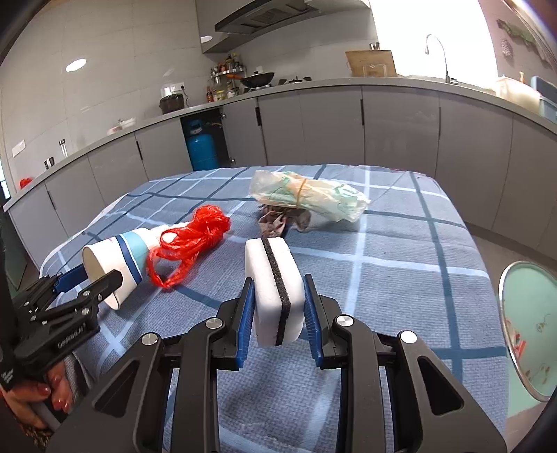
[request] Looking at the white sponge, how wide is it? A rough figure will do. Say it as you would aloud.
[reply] Twenty-five millimetres.
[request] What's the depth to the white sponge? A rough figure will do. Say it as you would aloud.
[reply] One hundred twenty millimetres.
